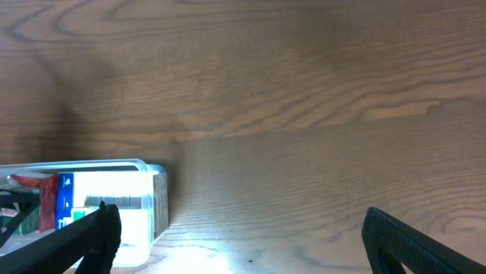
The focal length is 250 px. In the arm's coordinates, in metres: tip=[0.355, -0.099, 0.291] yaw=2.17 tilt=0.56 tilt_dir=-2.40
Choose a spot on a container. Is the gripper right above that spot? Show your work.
Container: pixel (144, 218)
Where the gripper would land: (258, 182)
Offset right in the image ≈ -0.153 m
Offset up in the image ≈ -0.045 m
Image right, in the arm's axes = (cos(yaw), sin(yaw)) = (cos(2.17), sin(2.17)) = (-0.564, 0.826)
Image up, in the arm's axes = (-sin(yaw), cos(yaw)) = (-0.826, -0.564)
Move = offset right × image right + offset up × image up = -0.153 × (-0.564, 0.826) + (-0.045) × (-0.826, -0.564) = (0.123, -0.101) m
Goal = tip + move = (0.355, -0.099) + (0.123, -0.101) = (0.478, -0.200) m
Length of the move = √(0.123² + (-0.101)²) = 0.159 m
Lined up (within 0.02 m)? 0.159 ≥ 0.02, so no
